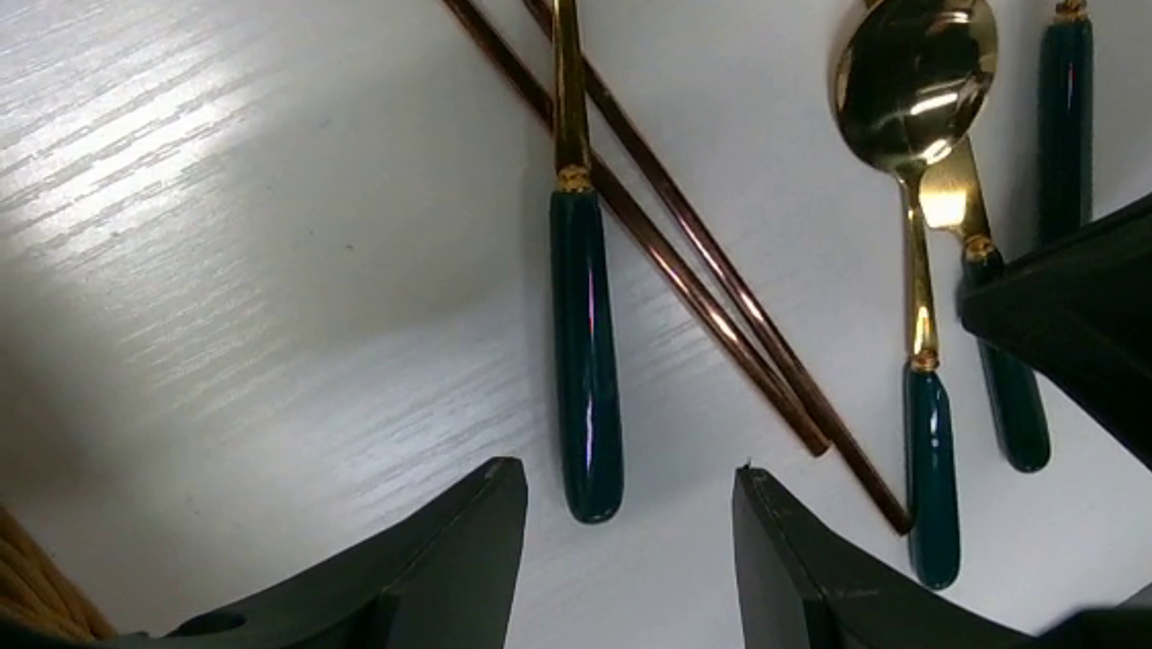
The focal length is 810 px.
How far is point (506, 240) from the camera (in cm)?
17.9
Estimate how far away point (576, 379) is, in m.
0.187
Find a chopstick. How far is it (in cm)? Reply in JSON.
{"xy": [799, 398], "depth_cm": 22.4}
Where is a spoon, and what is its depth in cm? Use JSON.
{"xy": [915, 70], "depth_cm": 18.3}
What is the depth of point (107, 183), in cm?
14.8
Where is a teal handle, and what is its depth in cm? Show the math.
Pixel: (584, 322)
Edges: (573, 194), (597, 523)
Size in pixels = sqrt((597 - 573)^2 + (523 - 194)^2) = 330 px
Physical size ≈ 8.1 cm
Depth = focal length * physical size / size in pixels = 810 * 8.1 / 330 = 19.9 cm
